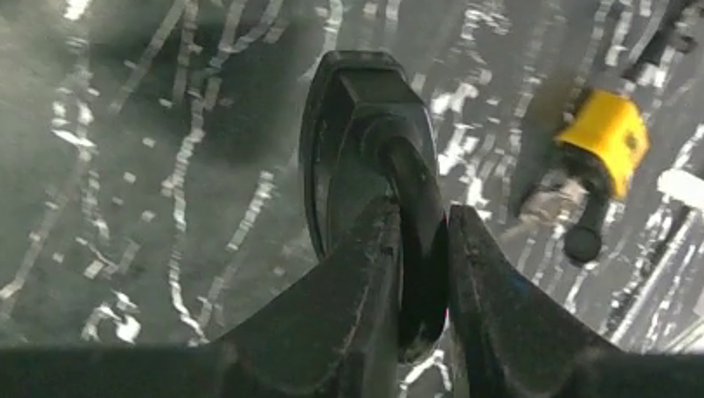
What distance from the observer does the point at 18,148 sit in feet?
0.579

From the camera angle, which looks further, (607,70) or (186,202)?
(607,70)

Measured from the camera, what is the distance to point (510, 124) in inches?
12.54

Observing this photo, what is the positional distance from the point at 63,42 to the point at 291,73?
0.068 metres

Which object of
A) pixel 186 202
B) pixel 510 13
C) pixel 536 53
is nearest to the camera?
pixel 186 202

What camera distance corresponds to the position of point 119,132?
0.192 metres

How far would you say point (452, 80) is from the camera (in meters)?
0.275

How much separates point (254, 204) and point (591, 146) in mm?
179

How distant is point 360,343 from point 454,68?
20.3cm

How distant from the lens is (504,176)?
13.38 inches

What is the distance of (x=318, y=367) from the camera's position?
7.3 centimetres

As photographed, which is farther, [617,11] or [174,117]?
[617,11]

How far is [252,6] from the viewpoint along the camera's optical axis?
7.77 inches

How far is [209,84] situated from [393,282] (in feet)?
0.349

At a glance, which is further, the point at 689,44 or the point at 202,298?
the point at 689,44

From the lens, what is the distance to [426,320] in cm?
12.9

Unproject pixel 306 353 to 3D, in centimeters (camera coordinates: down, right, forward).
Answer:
(1.5, -0.4, 7.8)

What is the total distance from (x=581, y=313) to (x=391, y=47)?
341 millimetres

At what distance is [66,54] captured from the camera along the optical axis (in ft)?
0.564

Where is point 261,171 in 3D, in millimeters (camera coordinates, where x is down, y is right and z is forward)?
(-9, -27, 233)

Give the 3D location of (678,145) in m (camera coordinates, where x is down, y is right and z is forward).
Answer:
(-0.036, 0.223, 0.490)

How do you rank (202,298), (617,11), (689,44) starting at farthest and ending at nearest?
(689,44) → (617,11) → (202,298)

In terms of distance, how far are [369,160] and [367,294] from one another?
61 millimetres
